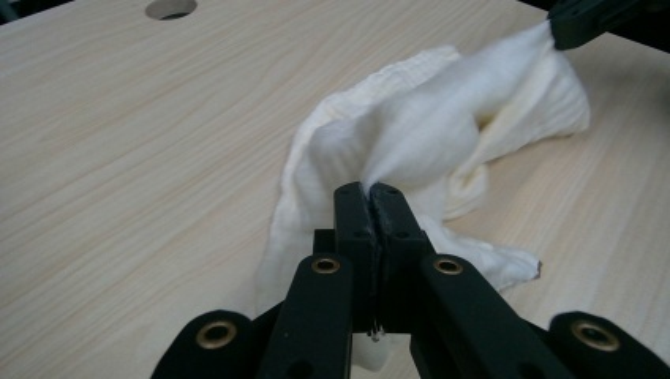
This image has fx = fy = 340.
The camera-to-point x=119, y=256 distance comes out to 18.2 centimetres.
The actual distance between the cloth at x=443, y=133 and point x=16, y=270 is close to 22.9 centimetres.
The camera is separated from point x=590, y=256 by 18.4 centimetres.
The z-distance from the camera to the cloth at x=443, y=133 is 16.5 centimetres.
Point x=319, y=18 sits 32.7 centimetres from the camera.
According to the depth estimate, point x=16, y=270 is 17.7 centimetres from the camera.
